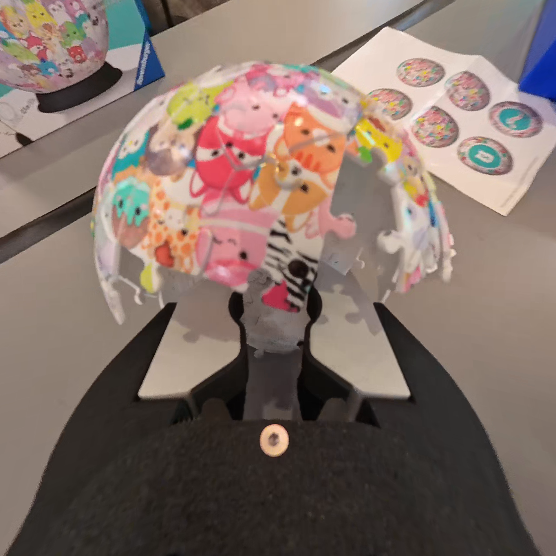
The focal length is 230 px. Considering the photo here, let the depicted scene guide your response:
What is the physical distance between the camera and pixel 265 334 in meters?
0.131

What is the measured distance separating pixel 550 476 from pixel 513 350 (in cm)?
6.9

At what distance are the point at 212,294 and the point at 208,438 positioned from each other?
0.057 m

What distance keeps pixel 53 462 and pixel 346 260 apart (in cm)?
11.0

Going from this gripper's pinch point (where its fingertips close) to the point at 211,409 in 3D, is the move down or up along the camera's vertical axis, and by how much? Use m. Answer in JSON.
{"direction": "down", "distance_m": 0.042}

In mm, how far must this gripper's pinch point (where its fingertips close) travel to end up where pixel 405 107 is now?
216

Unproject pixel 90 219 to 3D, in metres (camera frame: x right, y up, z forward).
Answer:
(-0.160, 0.050, 0.199)

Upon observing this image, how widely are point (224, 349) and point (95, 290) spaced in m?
0.162

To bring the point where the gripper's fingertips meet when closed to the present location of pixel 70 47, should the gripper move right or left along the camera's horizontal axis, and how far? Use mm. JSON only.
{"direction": "left", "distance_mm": 173}

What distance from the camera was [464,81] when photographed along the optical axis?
0.753ft

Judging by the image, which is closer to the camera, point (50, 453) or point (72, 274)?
point (50, 453)

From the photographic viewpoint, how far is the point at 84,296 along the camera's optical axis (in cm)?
17.7

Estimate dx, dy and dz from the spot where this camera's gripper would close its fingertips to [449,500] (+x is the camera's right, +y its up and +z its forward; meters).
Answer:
(0.032, -0.049, -0.102)

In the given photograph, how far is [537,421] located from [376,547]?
18.3 cm

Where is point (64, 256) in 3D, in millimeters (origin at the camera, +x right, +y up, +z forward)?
(-172, 18, 189)

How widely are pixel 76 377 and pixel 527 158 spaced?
0.396 meters

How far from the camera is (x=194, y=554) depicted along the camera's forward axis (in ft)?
0.118

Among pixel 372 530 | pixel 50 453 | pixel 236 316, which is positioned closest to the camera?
pixel 372 530

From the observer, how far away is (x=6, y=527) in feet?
0.444

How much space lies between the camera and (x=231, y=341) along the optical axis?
0.076m

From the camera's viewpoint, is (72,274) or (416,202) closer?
(416,202)

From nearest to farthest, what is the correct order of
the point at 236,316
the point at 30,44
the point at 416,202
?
the point at 416,202 < the point at 236,316 < the point at 30,44

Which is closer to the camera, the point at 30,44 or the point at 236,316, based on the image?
the point at 236,316

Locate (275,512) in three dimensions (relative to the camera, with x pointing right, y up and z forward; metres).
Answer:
(0.000, -0.040, 0.040)

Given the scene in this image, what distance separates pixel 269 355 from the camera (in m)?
0.160

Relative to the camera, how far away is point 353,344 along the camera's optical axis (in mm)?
75

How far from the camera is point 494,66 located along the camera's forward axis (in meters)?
0.238
